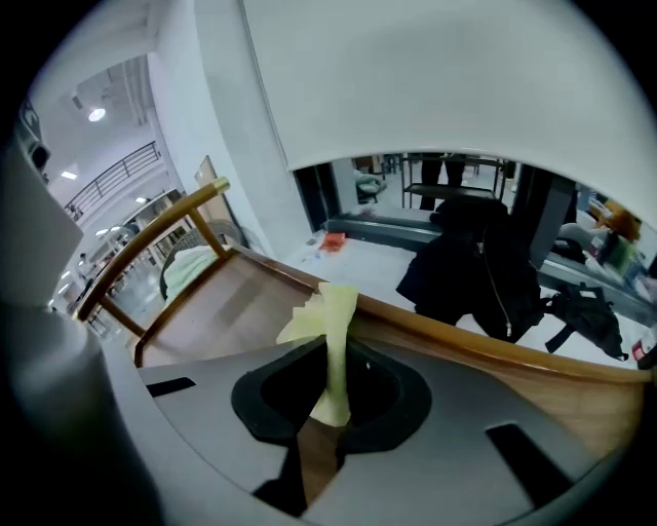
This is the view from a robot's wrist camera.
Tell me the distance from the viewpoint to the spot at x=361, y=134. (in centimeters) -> Approximately 34.9 cm.
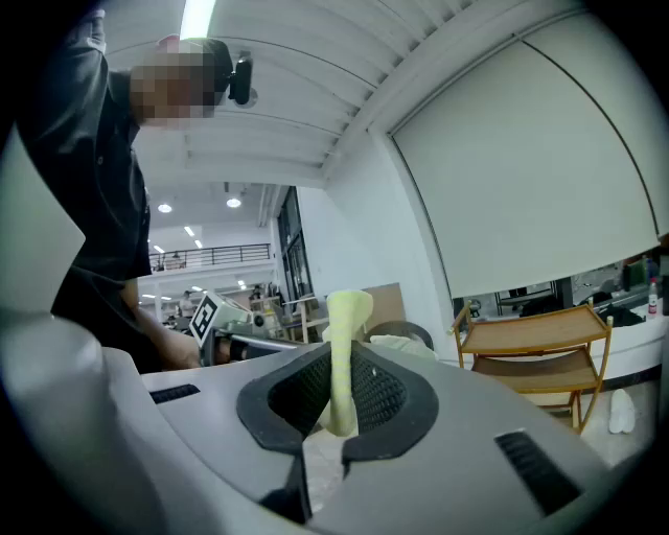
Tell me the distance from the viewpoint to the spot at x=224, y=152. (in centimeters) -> Approximately 146.6 cm.
